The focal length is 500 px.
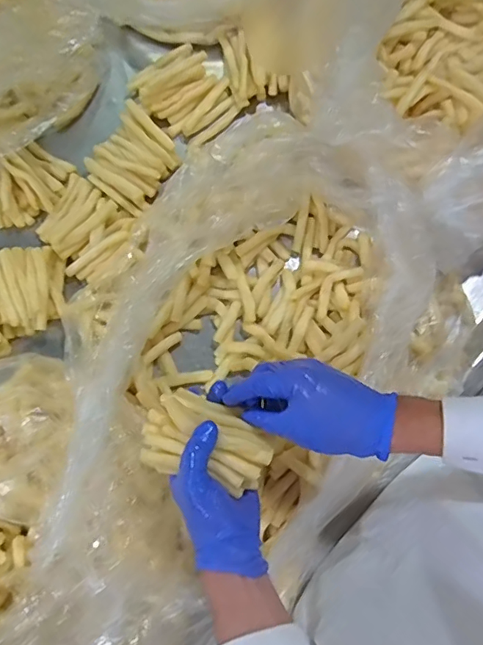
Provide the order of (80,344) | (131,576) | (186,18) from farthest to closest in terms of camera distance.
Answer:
(186,18) > (80,344) > (131,576)

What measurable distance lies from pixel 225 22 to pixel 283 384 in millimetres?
558

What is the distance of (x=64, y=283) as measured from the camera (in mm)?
659

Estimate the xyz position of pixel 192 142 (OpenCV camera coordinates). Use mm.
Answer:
(-68, -251, 703)

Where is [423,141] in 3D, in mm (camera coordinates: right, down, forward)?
(212, -210, 586)

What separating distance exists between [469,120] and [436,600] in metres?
0.531

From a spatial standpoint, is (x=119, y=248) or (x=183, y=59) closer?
(x=119, y=248)

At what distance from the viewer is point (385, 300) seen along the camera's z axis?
56.2cm

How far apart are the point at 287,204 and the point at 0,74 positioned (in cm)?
38.4

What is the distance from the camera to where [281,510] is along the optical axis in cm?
55.3

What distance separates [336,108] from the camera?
52.0 centimetres

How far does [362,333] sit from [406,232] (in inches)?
4.89

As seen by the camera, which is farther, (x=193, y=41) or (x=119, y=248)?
(x=193, y=41)

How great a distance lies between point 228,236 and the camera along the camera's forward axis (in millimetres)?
621

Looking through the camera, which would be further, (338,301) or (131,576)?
(338,301)

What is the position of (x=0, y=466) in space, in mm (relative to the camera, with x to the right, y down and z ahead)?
(-271, 161, 568)

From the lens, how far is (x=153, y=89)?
68.2 centimetres

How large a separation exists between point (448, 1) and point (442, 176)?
31.2cm

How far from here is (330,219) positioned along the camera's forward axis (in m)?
0.654

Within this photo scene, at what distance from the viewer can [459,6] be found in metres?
0.675

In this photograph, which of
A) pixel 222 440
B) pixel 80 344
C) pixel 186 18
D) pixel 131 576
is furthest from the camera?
pixel 186 18

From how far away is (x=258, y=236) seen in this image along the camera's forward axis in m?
0.654

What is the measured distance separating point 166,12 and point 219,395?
0.547 m
